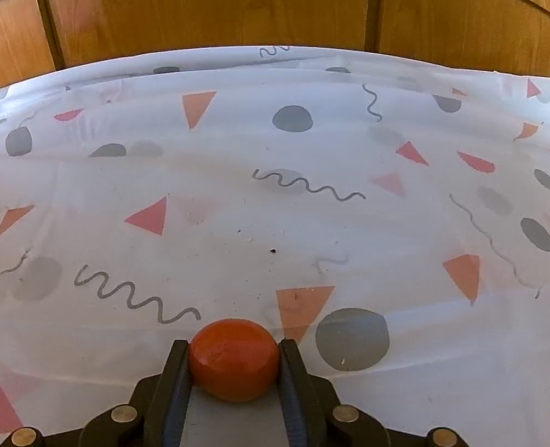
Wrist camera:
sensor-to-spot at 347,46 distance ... 358 mm
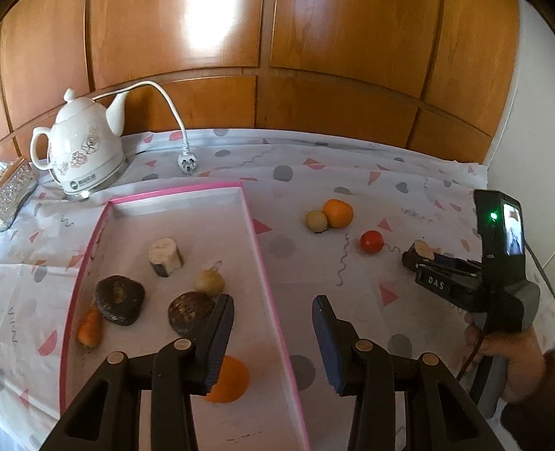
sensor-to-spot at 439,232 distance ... 315 mm
